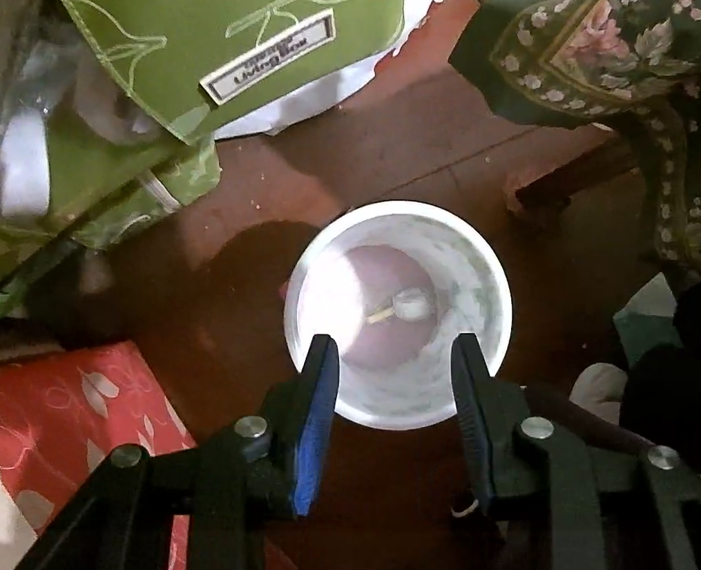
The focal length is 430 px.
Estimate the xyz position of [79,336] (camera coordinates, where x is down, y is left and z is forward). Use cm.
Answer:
(8.0, 37.4, 49.7)

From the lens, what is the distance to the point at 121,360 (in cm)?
42.8

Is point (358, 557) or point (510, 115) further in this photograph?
point (358, 557)

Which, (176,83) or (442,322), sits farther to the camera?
(442,322)

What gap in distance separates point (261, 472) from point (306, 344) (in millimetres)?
265

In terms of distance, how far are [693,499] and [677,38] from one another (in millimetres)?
225

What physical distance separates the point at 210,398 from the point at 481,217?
1.389 feet

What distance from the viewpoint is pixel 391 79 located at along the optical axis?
0.53 m

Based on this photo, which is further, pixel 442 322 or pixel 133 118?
pixel 442 322

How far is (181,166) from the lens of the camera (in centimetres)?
40.3

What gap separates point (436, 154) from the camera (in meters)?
0.53

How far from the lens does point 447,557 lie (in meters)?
0.53

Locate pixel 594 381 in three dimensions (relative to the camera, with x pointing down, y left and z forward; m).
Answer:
(0.142, -0.329, 0.504)

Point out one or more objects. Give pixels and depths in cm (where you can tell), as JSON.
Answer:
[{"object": "red patterned box", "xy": [32, 452]}, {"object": "white tape roll", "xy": [413, 307], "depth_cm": 47.8}]

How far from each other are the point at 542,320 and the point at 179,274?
0.48 metres

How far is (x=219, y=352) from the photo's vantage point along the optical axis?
511 mm

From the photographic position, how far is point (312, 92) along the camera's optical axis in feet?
1.52

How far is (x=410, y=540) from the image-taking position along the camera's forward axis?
1.741 feet
